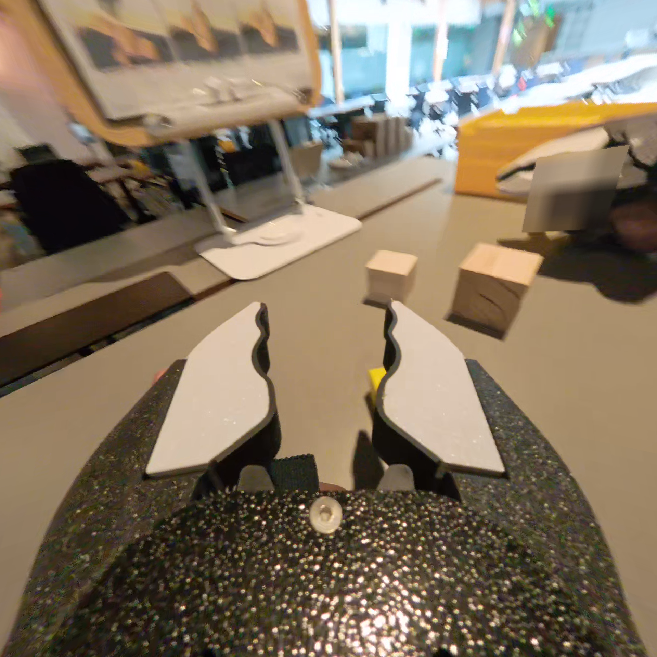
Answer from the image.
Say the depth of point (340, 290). about 31.2 cm
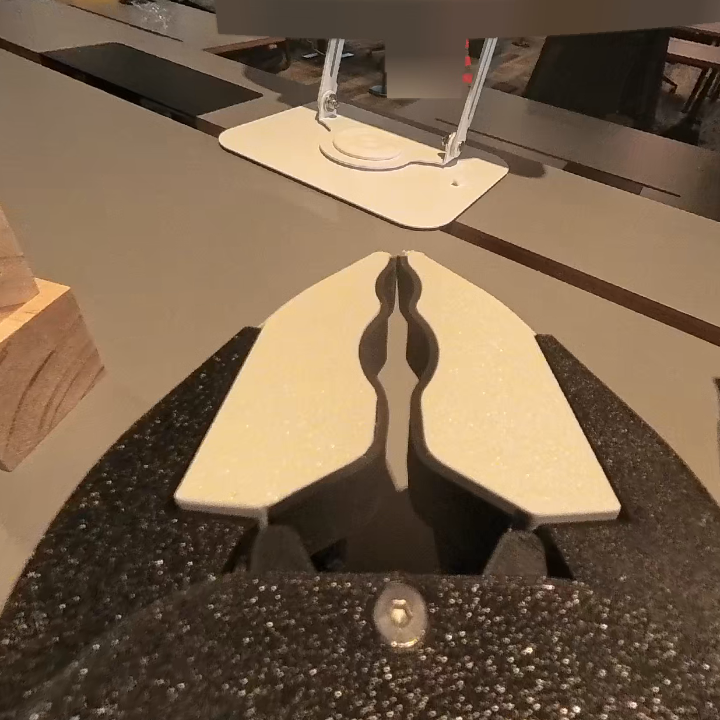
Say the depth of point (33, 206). about 31.0 cm
